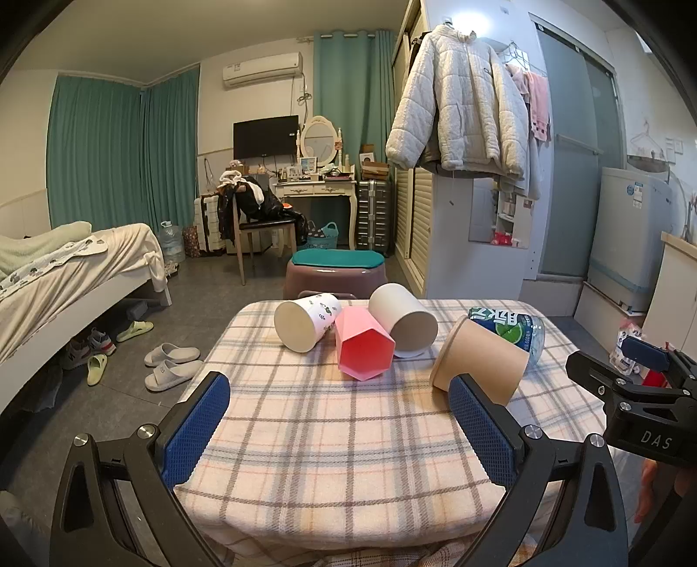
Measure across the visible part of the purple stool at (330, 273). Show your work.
True size ~ 32.0 cm
Opposite edges: (286, 274), (386, 273)
Apparent size = sqrt((386 - 286)**2 + (274 - 273)**2) = 100 px
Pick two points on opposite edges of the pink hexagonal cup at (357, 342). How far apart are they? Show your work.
True size ~ 6.3 cm
Opposite edges: (336, 344), (393, 340)
Apparent size = sqrt((393 - 336)**2 + (344 - 340)**2) = 57 px
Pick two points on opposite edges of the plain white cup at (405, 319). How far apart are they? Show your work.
True size ~ 11.0 cm
Opposite edges: (383, 284), (424, 349)
Apparent size = sqrt((424 - 383)**2 + (349 - 284)**2) = 77 px
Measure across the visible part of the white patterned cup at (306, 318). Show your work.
True size ~ 6.6 cm
Opposite edges: (284, 301), (324, 333)
Apparent size = sqrt((324 - 284)**2 + (333 - 301)**2) = 51 px
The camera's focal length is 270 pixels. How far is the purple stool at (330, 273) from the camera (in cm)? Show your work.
Depth = focal length * true size / apparent size = 270 * 32.0 / 100 = 86.4 cm
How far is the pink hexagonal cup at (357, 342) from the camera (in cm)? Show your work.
Depth = focal length * true size / apparent size = 270 * 6.3 / 57 = 29.8 cm
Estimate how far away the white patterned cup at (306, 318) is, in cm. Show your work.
Depth = focal length * true size / apparent size = 270 * 6.6 / 51 = 34.9 cm
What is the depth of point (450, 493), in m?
0.163
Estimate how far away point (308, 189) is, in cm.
223.7
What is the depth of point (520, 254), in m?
1.212
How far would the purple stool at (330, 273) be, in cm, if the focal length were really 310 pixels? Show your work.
Depth = focal length * true size / apparent size = 310 * 32.0 / 100 = 99.2 cm
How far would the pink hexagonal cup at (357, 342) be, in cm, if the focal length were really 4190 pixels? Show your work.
Depth = focal length * true size / apparent size = 4190 * 6.3 / 57 = 463.1 cm
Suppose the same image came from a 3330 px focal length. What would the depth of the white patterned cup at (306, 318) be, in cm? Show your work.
Depth = focal length * true size / apparent size = 3330 * 6.6 / 51 = 430.9 cm
